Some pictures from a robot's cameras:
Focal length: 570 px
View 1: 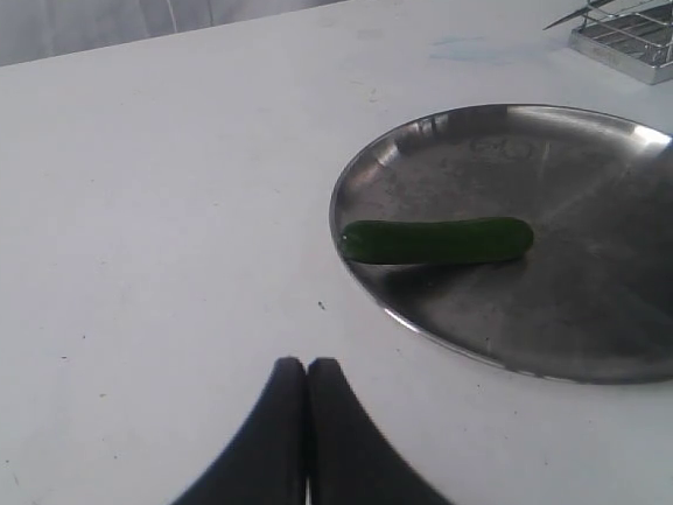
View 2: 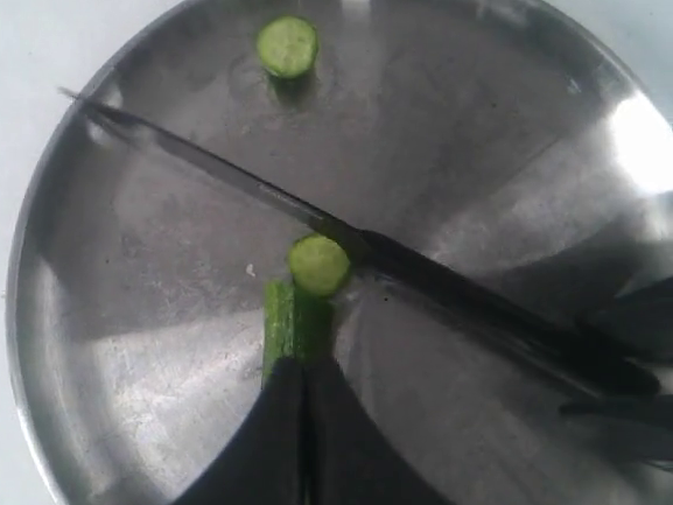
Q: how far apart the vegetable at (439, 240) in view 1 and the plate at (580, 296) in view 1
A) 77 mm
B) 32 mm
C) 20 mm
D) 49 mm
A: A) 77 mm
